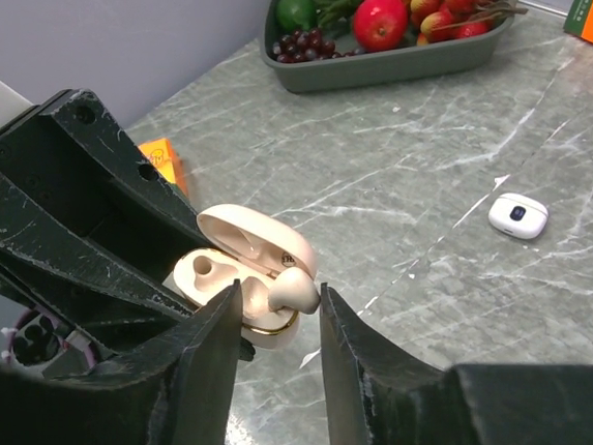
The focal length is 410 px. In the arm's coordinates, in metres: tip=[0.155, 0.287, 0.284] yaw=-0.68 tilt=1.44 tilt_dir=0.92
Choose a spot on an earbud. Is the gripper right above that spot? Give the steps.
Earbud: pixel (293, 290)
Going straight down, the gripper lands at: (278, 296)
Gap right in the picture ≈ 0.008 m
Gap up in the picture ≈ -0.002 m
Picture right, in the arm's axes = (cos(yaw), sin(yaw)) = (cos(-0.68), sin(-0.68)) = (0.778, -0.629)
Picture up, in the arm's axes = (-sin(yaw), cos(yaw)) = (0.629, 0.778)
Move = gap right · picture right + gap up · picture up = 0.008 · (0.778, -0.629) + (-0.002) · (0.629, 0.778) = (0.005, -0.007) m
Goal = tip + move = (0.155, 0.287) + (0.005, -0.007) = (0.160, 0.280) m
Distance to move = √(0.005² + (-0.007)²) = 0.009 m
Lined up (within 0.02 m)? 0.009 < 0.02, so yes
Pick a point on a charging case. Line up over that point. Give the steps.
Charging case: pixel (259, 247)
Going straight down, the gripper lands at: (278, 296)
Gap right in the picture ≈ -0.007 m
Gap up in the picture ≈ 0.020 m
Picture right, in the arm's axes = (cos(yaw), sin(yaw)) = (cos(-0.68), sin(-0.68)) = (0.778, -0.629)
Picture up, in the arm's axes = (-sin(yaw), cos(yaw)) = (0.629, 0.778)
Move = gap right · picture right + gap up · picture up = -0.007 · (0.778, -0.629) + 0.020 · (0.629, 0.778) = (0.007, 0.020) m
Goal = tip + move = (0.155, 0.287) + (0.007, 0.020) = (0.162, 0.307) m
Distance to move = √(0.007² + 0.020²) = 0.021 m
Already lined up (within 0.02 m)? 0.021 ≥ 0.02, so no
